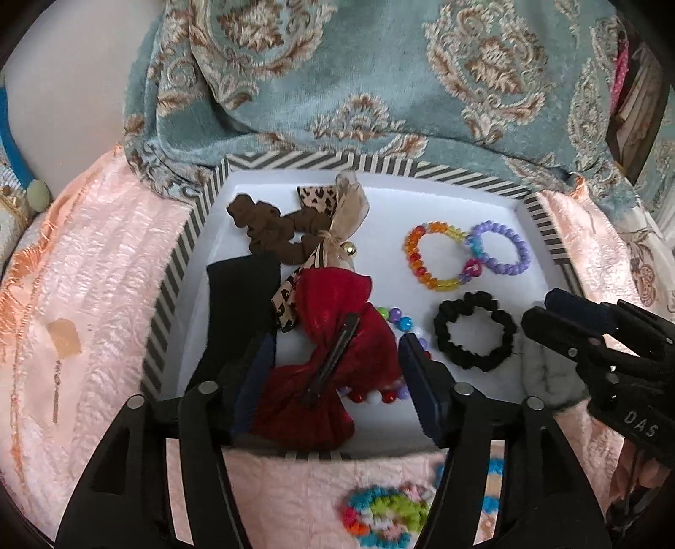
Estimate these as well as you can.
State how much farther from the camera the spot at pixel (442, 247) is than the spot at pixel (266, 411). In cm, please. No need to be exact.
About 10 cm.
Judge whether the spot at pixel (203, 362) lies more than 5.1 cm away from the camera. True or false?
True.
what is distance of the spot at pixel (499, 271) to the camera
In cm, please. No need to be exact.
About 20 cm.
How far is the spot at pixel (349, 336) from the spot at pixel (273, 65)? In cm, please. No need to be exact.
About 30 cm.
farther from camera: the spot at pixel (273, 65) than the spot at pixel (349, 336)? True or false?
True.
